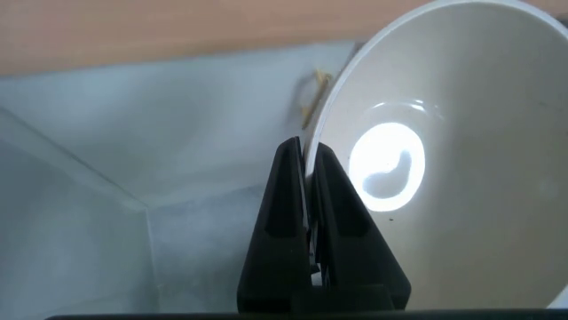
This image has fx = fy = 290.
> Tell me if the spot at (454, 297) is beyond 30 centimeters from the camera.
1: Yes 2: No
2
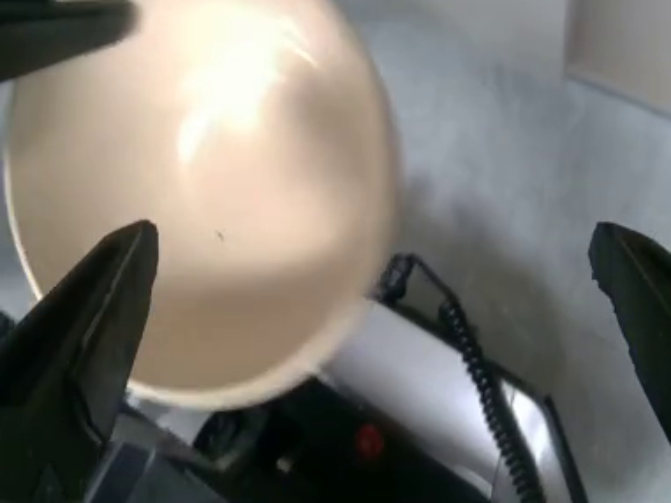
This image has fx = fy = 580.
> Tell me if the spot at (553, 255) is beyond 150 centimeters from the camera.
1: Yes 2: No
2
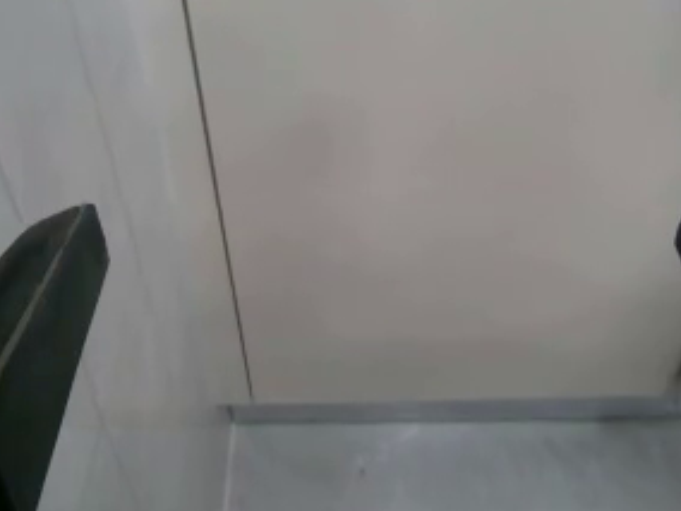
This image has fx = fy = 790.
> Tell me if the spot at (195, 284) is beyond 200 centimeters from the camera.
1: No 2: Yes
1
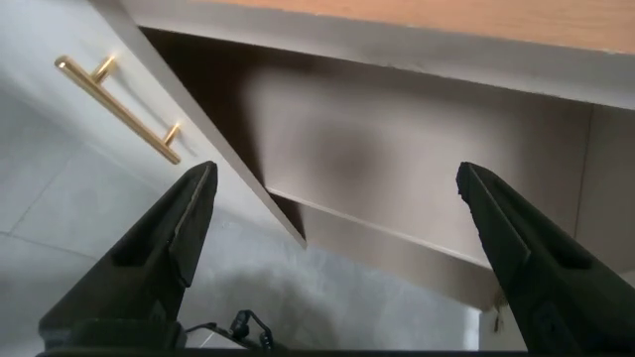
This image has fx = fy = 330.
> Tell me if the spot at (65, 159) is beyond 30 centimeters from the camera.
1: No 2: Yes
2
